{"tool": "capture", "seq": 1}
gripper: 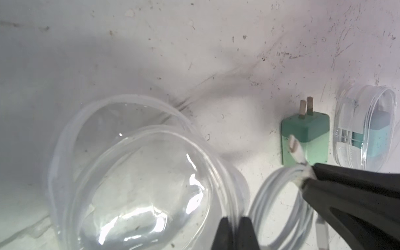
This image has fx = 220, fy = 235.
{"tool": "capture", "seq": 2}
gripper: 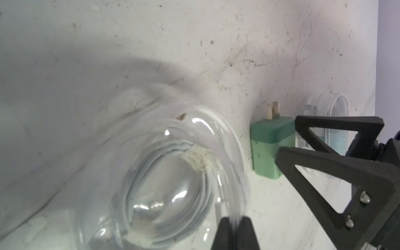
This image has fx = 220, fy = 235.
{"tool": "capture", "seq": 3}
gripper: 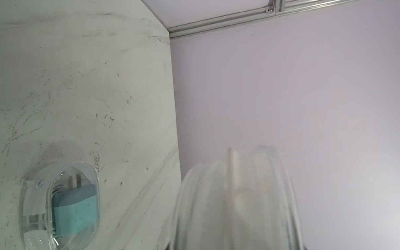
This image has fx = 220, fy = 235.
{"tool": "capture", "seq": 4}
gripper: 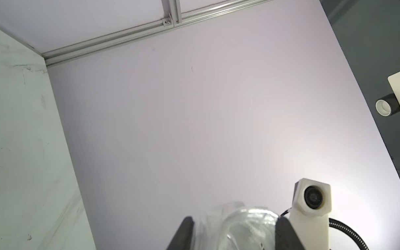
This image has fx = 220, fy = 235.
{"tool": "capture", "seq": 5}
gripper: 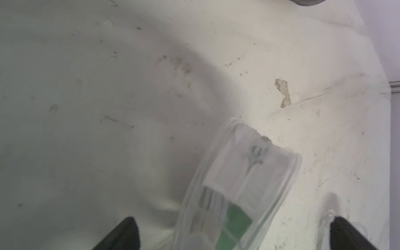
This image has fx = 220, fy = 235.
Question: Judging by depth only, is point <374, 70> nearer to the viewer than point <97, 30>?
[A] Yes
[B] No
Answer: B

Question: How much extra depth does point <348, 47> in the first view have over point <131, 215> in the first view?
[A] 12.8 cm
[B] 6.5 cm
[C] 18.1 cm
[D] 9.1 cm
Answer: D

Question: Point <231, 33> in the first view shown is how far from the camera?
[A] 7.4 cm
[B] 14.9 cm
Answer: B

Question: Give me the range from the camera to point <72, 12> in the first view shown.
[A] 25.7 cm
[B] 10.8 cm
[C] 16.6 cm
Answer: B

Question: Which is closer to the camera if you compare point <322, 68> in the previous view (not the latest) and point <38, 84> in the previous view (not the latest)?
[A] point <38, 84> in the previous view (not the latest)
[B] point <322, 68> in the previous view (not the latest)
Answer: A

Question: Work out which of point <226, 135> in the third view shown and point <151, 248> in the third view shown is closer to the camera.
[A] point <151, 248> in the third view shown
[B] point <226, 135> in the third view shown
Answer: A

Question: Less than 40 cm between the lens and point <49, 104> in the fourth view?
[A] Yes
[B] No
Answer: B

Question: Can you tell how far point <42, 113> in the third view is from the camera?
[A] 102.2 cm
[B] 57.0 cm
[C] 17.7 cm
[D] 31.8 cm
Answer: D

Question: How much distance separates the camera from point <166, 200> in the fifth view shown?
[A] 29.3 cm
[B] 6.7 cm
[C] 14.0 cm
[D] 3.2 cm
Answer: C

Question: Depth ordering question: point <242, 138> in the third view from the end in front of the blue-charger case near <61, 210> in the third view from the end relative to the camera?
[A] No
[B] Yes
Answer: A

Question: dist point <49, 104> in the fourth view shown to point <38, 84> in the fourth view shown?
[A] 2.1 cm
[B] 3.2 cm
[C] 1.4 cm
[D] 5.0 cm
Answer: D

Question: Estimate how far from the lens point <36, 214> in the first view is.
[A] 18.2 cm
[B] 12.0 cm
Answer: B

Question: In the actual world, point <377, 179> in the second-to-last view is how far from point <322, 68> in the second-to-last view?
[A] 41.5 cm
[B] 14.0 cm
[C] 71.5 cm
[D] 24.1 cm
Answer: A

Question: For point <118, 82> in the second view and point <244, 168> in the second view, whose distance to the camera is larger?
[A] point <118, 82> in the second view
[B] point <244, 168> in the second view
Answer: B

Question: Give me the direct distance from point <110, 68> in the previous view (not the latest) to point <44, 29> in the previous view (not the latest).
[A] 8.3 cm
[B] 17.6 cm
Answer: B

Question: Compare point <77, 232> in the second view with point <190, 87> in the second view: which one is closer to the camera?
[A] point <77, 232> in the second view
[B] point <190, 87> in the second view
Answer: A

